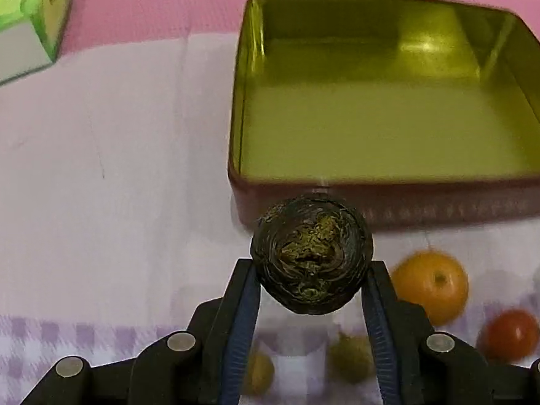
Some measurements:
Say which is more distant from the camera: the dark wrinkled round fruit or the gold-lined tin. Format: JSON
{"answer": "gold-lined tin"}
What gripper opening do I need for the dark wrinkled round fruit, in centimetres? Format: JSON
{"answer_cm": 3.7}
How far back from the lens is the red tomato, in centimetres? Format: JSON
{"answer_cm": 15.7}
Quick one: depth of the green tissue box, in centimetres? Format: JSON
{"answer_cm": 25.1}
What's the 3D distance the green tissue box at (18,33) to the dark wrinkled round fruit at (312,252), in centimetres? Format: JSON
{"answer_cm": 33.5}
